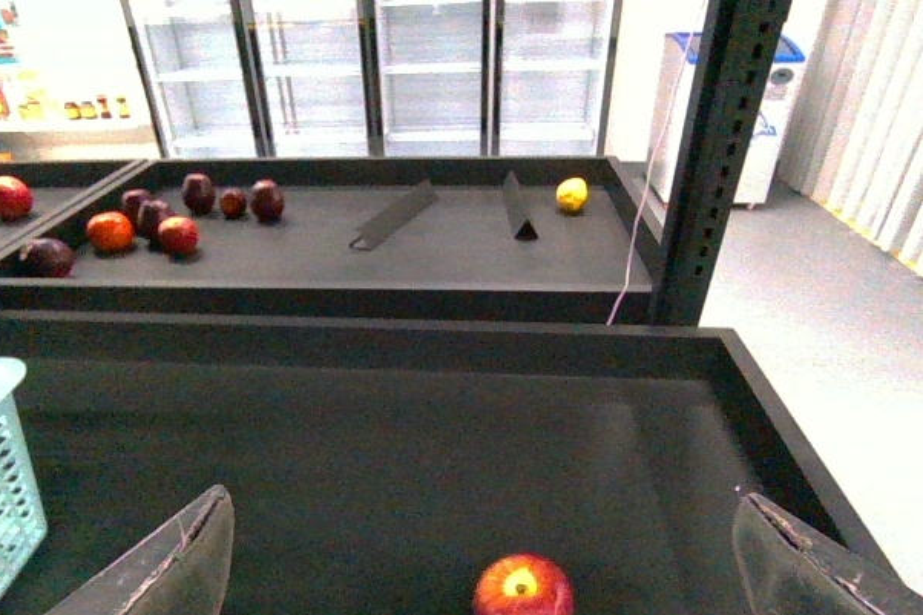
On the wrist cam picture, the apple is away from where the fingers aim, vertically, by 33.0 centimeters down.
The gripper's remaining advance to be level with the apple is 25.0 centimeters.
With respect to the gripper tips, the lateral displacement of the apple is 6.3 centimeters to the right.
